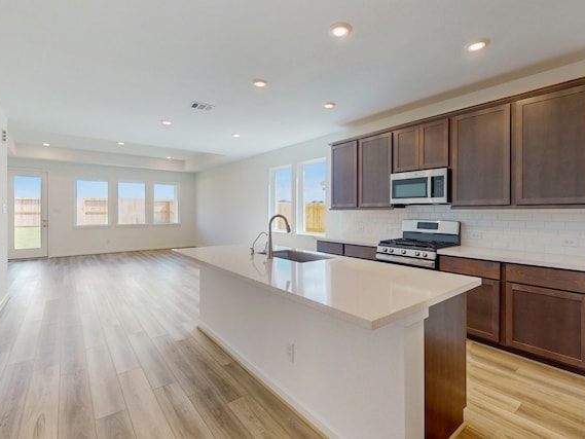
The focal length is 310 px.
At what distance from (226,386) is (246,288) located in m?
0.71

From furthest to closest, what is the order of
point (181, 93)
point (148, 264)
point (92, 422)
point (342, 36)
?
point (148, 264) > point (181, 93) > point (342, 36) > point (92, 422)

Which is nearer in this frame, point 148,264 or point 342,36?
point 342,36

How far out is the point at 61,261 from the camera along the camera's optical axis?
738 cm

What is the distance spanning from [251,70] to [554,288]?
311 centimetres

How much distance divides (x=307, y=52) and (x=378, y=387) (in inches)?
95.2

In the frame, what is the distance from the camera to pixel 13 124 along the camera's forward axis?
472 centimetres

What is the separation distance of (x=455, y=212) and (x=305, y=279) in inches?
99.4

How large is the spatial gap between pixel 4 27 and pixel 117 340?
2.68 m

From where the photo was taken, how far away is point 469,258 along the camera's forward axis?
283 cm

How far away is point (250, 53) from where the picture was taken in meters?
2.52

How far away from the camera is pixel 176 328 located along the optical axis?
330 centimetres

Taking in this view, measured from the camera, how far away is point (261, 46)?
7.90ft

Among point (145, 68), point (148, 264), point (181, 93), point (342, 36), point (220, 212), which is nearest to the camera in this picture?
point (342, 36)

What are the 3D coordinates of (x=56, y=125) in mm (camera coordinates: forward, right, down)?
(4733, -3607, -1427)

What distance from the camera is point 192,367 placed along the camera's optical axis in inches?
97.7

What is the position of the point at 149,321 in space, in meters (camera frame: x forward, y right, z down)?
(3.50, -1.62, 1.15)

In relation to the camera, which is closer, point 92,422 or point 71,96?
point 92,422

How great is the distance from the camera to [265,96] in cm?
345

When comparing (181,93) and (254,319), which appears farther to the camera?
(181,93)

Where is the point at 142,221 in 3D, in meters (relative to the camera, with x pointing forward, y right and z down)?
(9.33, -4.53, 0.06)

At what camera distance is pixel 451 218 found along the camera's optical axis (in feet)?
11.5

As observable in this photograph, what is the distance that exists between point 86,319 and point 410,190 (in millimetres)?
4025
